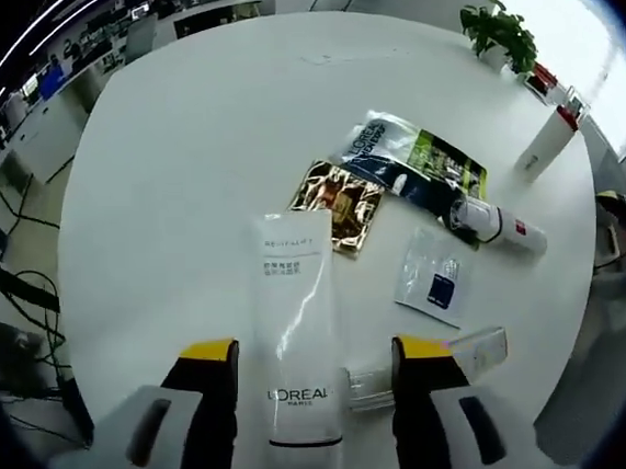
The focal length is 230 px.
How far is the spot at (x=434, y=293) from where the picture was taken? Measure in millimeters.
Maybe 154 mm.

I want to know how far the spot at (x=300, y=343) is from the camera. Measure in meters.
It's about 0.121 m away.

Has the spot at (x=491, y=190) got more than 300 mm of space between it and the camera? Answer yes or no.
no

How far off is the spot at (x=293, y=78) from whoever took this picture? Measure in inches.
The depth is 11.0 in.

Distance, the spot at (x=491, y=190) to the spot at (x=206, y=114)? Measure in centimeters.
Close to 35.5 cm.

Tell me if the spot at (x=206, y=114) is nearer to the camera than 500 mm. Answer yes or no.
yes

